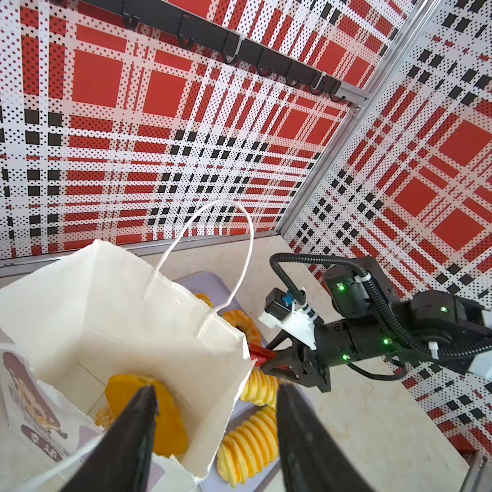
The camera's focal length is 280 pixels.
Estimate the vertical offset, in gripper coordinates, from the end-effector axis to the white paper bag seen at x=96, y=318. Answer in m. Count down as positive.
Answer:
0.175
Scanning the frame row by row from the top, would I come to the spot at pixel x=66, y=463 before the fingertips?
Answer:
no
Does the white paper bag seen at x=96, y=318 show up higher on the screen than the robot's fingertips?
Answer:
yes
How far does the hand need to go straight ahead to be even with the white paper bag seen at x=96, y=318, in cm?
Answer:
24.3
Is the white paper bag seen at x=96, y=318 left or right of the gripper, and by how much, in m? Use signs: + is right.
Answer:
-0.163
